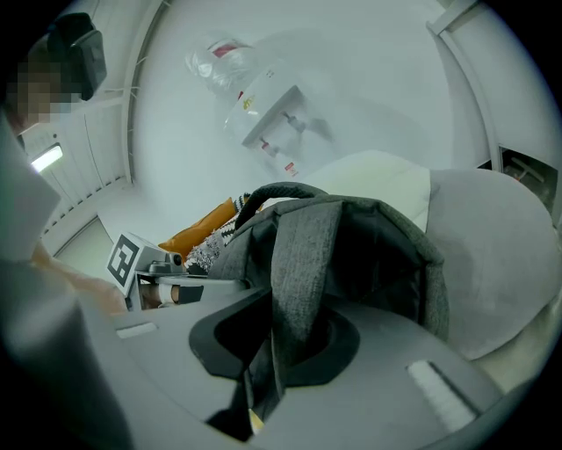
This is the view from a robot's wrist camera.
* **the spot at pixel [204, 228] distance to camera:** 65 centimetres
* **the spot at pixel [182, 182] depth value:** 121 centimetres
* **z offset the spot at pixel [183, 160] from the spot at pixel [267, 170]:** 59 centimetres
